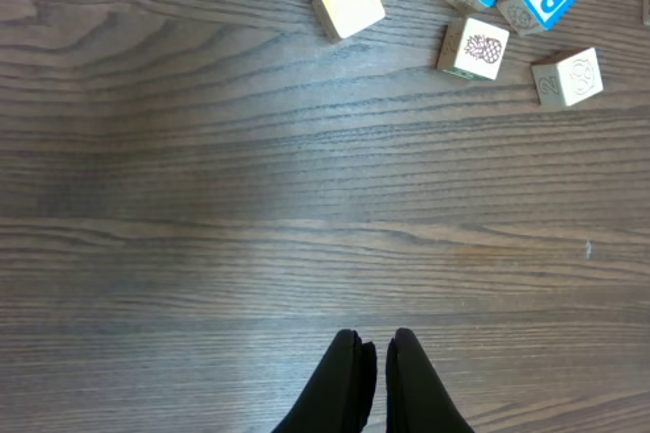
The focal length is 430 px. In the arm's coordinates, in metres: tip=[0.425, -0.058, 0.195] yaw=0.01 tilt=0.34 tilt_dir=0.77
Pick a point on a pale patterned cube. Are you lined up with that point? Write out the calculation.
Pale patterned cube: at (476, 40)
Going straight down, the gripper lands at: (288, 186)
Offset right in the image: about 0.113 m
Offset up in the image: about 0.093 m
Image right, in the arm's axes = (cos(yaw), sin(yaw)) = (cos(0.01), sin(0.01)) = (1.000, 0.010)
Image up, in the arm's axes = (-sin(yaw), cos(yaw)) = (-0.010, 1.000)
Move = offset right * image right + offset up * image up = 0.113 * (1.000, 0.010) + 0.093 * (-0.010, 1.000) = (0.112, 0.094) m
New position = tip + move = (0.425, -0.058) + (0.112, 0.094) = (0.537, 0.036) m
Distance to move = sqrt(0.112^2 + 0.094^2) = 0.146 m
Lined up (within 0.02 m)? 0.146 >= 0.02, so no
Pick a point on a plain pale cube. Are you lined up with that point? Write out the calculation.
Plain pale cube: at (567, 74)
Going straight down, the gripper lands at: (288, 186)
Offset right in the image: about 0.180 m
Offset up in the image: about 0.074 m
Image right, in the arm's axes = (cos(yaw), sin(yaw)) = (cos(0.01), sin(0.01)) = (1.000, 0.010)
Image up, in the arm's axes = (-sin(yaw), cos(yaw)) = (-0.010, 1.000)
Move = offset right * image right + offset up * image up = 0.180 * (1.000, 0.010) + 0.074 * (-0.010, 1.000) = (0.179, 0.076) m
New position = tip + move = (0.425, -0.058) + (0.179, 0.076) = (0.604, 0.018) m
Distance to move = sqrt(0.179^2 + 0.076^2) = 0.194 m
Lined up (within 0.02 m)? 0.194 >= 0.02, so no
